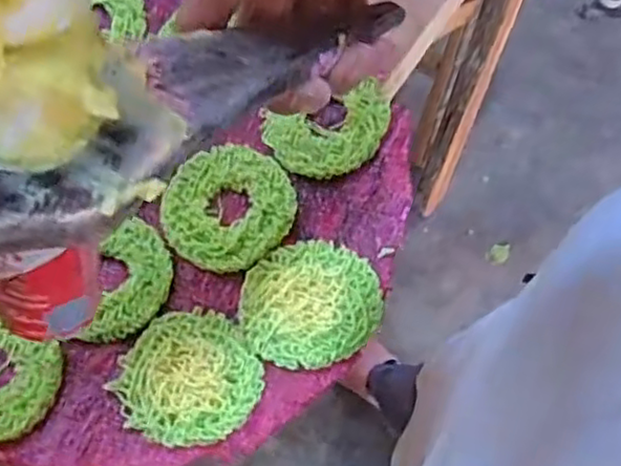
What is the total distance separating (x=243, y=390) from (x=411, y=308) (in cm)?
101.8

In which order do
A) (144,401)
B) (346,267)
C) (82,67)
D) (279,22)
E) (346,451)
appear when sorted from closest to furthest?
(82,67), (279,22), (144,401), (346,267), (346,451)

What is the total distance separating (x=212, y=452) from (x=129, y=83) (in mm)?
221

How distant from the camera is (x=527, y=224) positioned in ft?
4.639

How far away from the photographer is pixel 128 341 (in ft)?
1.294

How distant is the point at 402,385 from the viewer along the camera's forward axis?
3.976 ft

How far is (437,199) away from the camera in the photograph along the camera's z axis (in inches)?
55.64

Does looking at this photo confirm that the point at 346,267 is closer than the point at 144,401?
No

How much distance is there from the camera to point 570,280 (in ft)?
0.987

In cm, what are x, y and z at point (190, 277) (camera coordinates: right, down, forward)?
(-7.2, 2.7, 41.4)

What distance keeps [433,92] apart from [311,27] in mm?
1116

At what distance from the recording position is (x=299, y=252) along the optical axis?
41.7 centimetres

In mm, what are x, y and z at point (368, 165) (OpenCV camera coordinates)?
(36, -41, 440)

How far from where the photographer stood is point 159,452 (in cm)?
36.4

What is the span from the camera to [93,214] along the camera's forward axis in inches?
6.75

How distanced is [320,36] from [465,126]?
1.135 m

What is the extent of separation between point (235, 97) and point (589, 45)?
1.508 m

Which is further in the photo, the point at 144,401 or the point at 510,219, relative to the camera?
the point at 510,219

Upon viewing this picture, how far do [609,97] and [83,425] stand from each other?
140.6cm

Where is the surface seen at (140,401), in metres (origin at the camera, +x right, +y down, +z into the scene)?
(-0.093, 0.092, 0.373)

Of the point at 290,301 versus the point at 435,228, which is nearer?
the point at 290,301

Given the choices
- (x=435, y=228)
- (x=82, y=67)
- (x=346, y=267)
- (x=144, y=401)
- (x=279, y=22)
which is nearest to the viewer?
(x=82, y=67)

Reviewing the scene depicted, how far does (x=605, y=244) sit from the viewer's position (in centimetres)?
29.5
